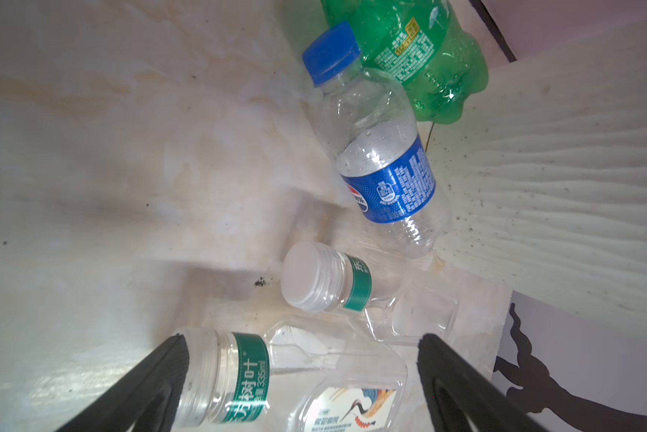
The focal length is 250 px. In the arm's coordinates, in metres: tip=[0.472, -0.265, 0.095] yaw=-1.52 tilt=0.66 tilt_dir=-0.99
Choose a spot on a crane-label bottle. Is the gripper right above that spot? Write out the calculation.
Crane-label bottle: pixel (325, 382)
Going straight down, the gripper lands at: (228, 278)
Error right in the image ≈ 0.038 m
Error up in the image ≈ -0.050 m
Image right, in the arm's axes = (cos(yaw), sin(yaw)) = (cos(-1.52), sin(-1.52)) = (0.051, -0.999)
Image up, in the arm's axes = (-sin(yaw), cos(yaw)) = (0.999, 0.051)
Move = error right × image right + error up × image up = 0.038 × (0.051, -0.999) + (-0.050) × (0.999, 0.051) = (-0.048, -0.041) m
Goal = tip + move = (0.472, -0.265) + (-0.048, -0.041) = (0.424, -0.306) m
Distance to move = √((-0.048)² + (-0.041)²) = 0.063 m
Lined up (within 0.02 m)? 0.063 ≥ 0.02, so no
